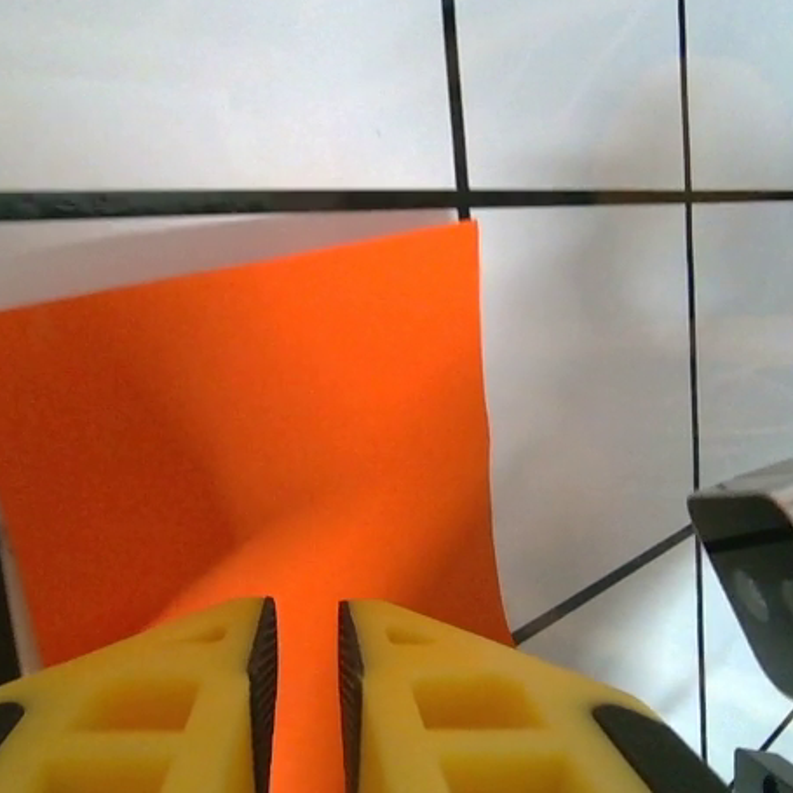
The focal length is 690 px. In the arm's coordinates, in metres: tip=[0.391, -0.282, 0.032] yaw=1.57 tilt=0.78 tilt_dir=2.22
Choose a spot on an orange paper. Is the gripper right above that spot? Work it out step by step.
Orange paper: at (203, 440)
Where the gripper would land: (221, 587)
Error right in the image ≈ -0.003 m
Error up in the image ≈ 0.025 m
Image right, in the arm's axes = (cos(yaw), sin(yaw)) = (cos(1.57), sin(1.57)) = (0.001, 1.000)
Image up, in the arm's axes = (-sin(yaw), cos(yaw)) = (-1.000, 0.001)
Move = error right × image right + error up × image up = -0.003 × (0.001, 1.000) + 0.025 × (-1.000, 0.001) = (-0.025, -0.003) m
Goal = tip + move = (0.391, -0.282) + (-0.025, -0.003) = (0.366, -0.285) m
Length of the move = √((-0.025)² + (-0.003)²) = 0.025 m
Lined up (within 0.02 m)? 0.025 ≥ 0.02, so no
